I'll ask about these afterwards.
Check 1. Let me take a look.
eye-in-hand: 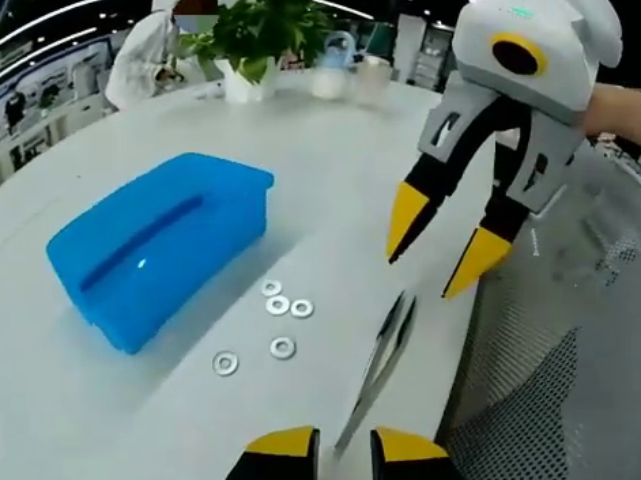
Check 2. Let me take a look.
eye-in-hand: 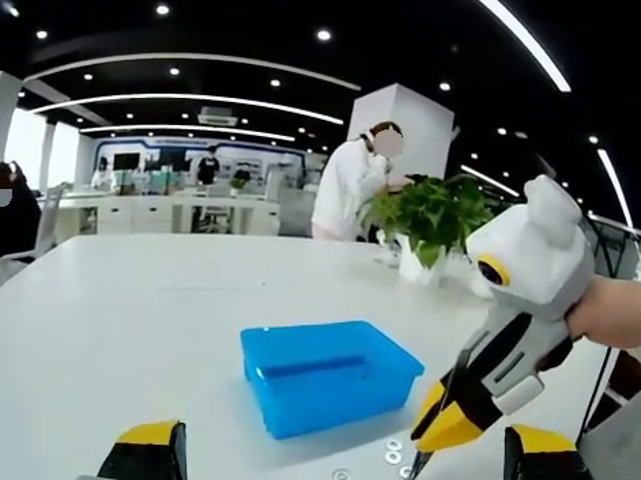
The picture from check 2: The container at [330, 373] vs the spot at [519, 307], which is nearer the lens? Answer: The spot at [519, 307]
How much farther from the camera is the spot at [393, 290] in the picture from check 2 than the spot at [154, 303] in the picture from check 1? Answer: 54.2 centimetres
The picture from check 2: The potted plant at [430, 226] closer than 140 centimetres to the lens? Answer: Yes
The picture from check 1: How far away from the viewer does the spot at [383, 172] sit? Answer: 37.4 centimetres
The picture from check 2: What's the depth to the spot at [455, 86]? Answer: 272.2 centimetres
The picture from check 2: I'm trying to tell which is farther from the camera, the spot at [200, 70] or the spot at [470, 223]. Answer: The spot at [200, 70]
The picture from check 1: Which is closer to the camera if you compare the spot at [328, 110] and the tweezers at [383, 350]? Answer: The tweezers at [383, 350]
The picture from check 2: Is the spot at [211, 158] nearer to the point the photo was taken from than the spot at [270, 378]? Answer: No
